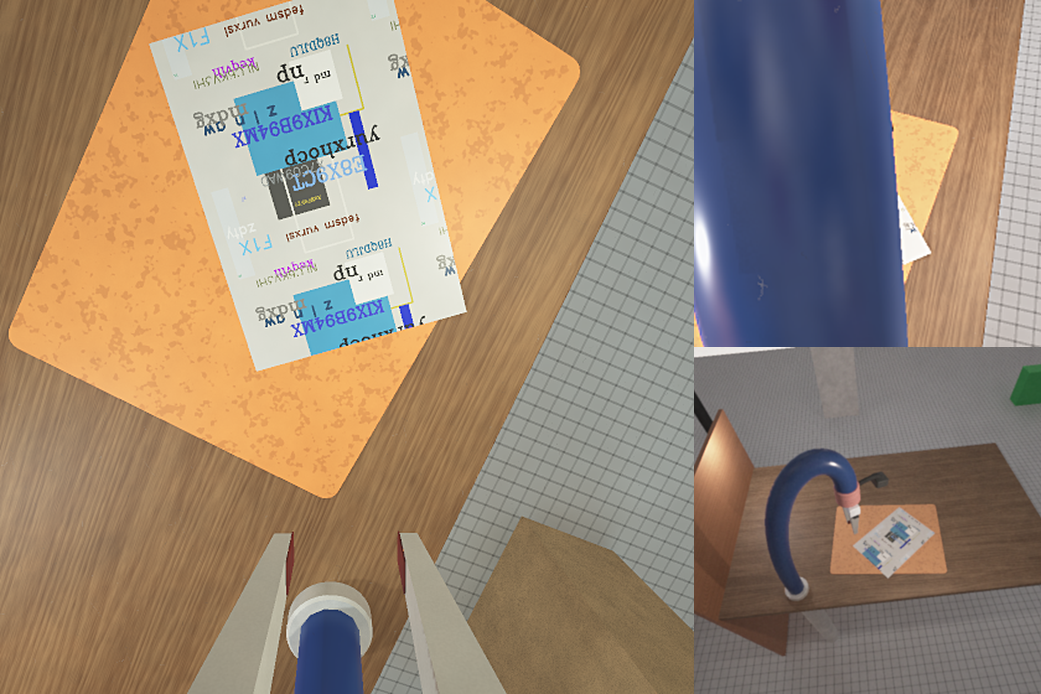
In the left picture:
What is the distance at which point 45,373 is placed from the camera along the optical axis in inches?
16.19

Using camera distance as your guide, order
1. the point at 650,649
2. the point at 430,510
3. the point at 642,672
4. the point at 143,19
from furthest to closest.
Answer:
the point at 650,649 → the point at 642,672 → the point at 430,510 → the point at 143,19

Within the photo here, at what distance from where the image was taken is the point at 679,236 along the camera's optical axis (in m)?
1.22

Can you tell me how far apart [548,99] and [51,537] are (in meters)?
0.64

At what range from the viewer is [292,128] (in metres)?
0.38

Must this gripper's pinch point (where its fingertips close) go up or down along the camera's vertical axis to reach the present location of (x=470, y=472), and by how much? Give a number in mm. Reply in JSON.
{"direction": "down", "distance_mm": 50}

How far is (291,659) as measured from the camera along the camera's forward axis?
0.47 metres

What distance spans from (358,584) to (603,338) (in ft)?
3.72

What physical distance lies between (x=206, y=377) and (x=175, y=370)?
0.099 ft

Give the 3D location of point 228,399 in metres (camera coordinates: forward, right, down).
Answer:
(0.418, -0.116, 0.052)

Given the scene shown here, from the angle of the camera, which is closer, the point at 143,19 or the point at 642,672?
the point at 143,19

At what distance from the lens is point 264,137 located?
0.38 meters

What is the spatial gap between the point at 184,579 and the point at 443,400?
1.086ft

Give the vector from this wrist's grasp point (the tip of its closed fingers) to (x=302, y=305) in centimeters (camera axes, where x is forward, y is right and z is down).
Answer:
(23.4, -4.1, -11.8)

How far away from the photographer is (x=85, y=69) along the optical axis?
36.7cm

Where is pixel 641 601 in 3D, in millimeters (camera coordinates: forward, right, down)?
(1110, 765, 662)

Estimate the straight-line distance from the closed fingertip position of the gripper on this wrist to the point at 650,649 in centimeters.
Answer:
113.6

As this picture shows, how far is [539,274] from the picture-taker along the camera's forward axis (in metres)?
0.41

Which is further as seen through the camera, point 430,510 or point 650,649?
point 650,649

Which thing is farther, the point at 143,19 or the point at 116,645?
the point at 116,645

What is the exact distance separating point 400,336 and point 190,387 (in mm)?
210

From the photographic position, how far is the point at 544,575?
115.7cm

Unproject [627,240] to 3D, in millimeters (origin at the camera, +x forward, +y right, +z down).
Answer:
(1215, 799, -305)

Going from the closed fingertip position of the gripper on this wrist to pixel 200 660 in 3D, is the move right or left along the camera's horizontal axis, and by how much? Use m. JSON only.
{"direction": "left", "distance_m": 0.161}

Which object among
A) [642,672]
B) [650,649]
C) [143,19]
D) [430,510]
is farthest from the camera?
[650,649]

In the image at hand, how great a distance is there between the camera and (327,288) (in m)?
0.40

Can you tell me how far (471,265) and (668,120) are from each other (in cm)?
120.2
